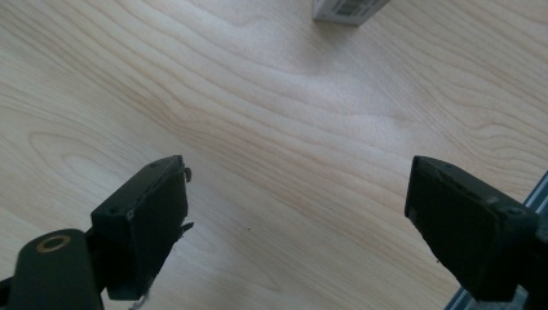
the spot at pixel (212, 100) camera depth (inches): 6.3
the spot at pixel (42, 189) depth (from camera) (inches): 6.4
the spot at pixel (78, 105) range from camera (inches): 6.2
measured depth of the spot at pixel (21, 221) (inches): 6.5
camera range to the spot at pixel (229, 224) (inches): 6.7
